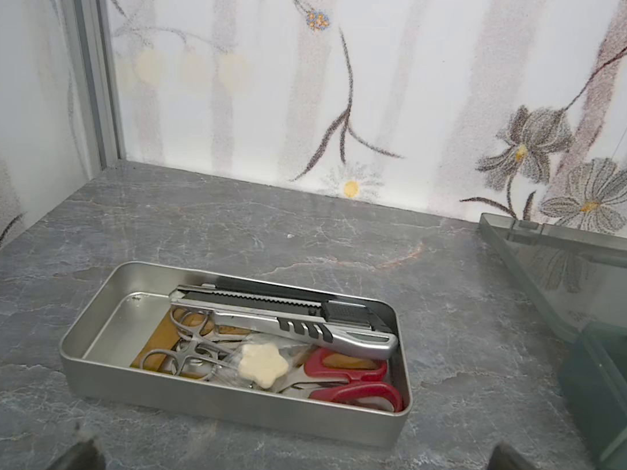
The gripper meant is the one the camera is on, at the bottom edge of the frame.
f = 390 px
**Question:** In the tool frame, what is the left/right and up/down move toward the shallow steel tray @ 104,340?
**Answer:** You'd move 0.116 meters to the left and 0.075 meters down.

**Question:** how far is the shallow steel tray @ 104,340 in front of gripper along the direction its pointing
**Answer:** I'd say 0.129 meters.

